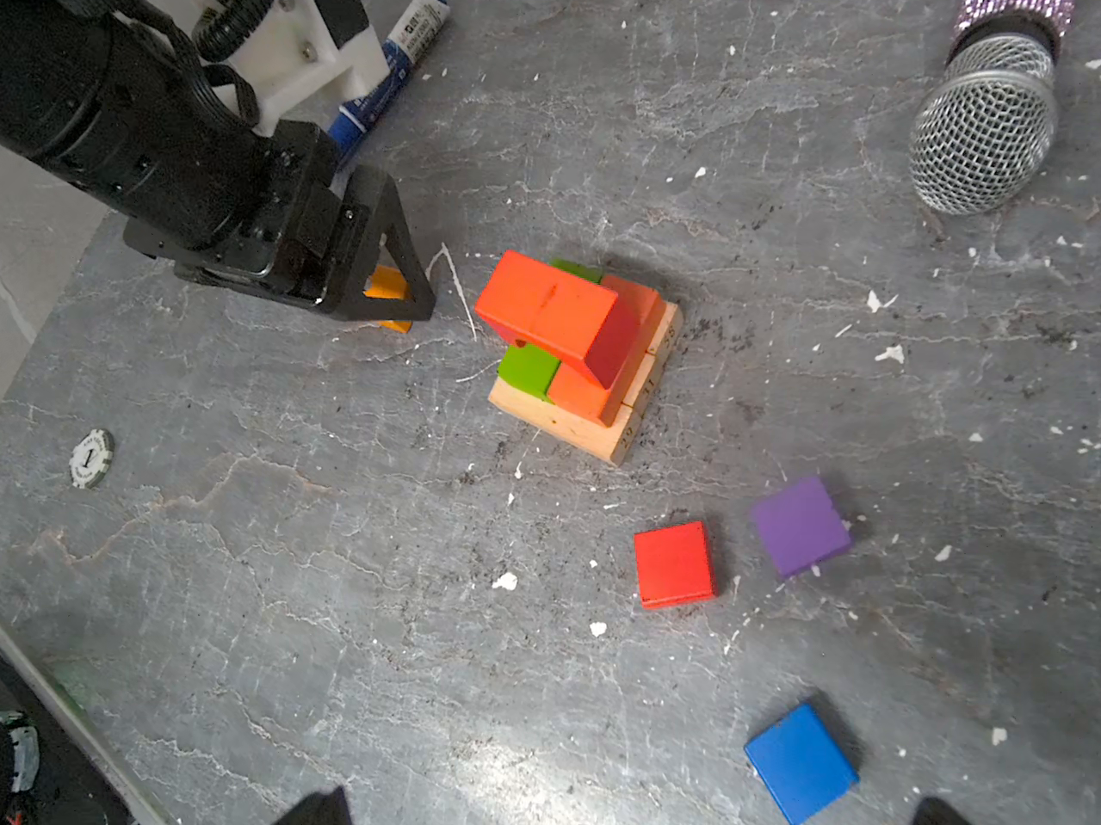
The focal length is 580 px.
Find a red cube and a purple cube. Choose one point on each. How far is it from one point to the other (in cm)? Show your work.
Red cube: at (671, 565), depth ≈ 23.9 cm
Purple cube: at (802, 524), depth ≈ 22.7 cm
Offset across the image ≈ 5.3 cm
Depth offset = 23.9 - 22.7 = 1.2 cm
Total distance = √(offset across the image² + depth offset²) = √(5.3² + 1.2²) = 5.4 cm
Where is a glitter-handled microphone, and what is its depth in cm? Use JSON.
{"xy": [985, 137], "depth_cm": 21.1}
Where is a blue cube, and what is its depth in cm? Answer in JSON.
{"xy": [802, 762], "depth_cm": 20.8}
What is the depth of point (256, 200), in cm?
24.5
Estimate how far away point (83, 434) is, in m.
0.414
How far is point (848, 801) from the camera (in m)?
0.214
